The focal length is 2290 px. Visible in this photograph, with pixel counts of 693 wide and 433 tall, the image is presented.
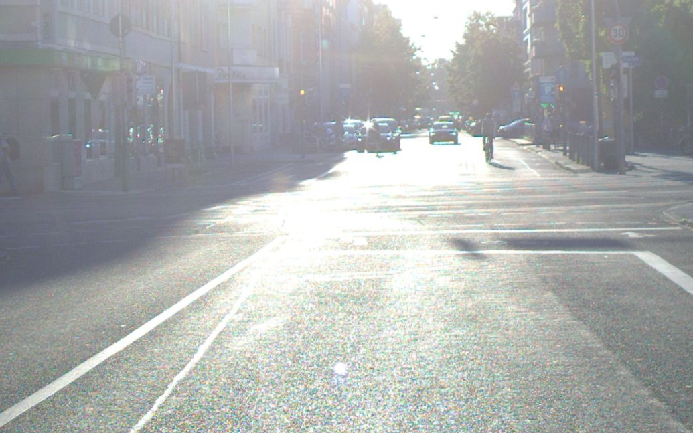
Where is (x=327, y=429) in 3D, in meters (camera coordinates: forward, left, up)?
(11.67, 0.10, -1.07)

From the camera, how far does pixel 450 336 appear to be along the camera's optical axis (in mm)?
16739

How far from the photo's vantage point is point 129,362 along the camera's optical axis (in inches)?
589

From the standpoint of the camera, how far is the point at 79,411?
12397mm

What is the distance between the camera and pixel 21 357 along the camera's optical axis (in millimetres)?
15665

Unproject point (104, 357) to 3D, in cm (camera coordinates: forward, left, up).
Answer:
(1551, 164, -94)

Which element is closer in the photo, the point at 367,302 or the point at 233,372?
the point at 233,372

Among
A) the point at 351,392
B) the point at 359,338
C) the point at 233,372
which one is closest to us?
the point at 351,392

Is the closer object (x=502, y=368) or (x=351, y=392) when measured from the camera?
(x=351, y=392)

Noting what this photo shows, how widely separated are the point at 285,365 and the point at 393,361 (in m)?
0.73

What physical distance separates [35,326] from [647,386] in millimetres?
6248

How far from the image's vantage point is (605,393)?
13174mm

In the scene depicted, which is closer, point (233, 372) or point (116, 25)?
point (233, 372)

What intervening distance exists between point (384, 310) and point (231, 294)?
7.24 feet

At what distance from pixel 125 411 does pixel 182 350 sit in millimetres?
3681

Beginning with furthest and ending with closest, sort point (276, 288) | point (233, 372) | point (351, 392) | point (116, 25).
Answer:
point (116, 25) > point (276, 288) > point (233, 372) > point (351, 392)

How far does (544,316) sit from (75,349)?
4239 millimetres

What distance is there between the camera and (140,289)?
73.9 feet

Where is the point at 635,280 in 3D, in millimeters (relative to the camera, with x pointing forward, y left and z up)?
(22557, -2836, -625)

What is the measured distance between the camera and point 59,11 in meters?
59.1

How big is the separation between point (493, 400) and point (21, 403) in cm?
263

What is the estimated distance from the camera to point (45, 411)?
12272 millimetres

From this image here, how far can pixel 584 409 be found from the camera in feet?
40.8
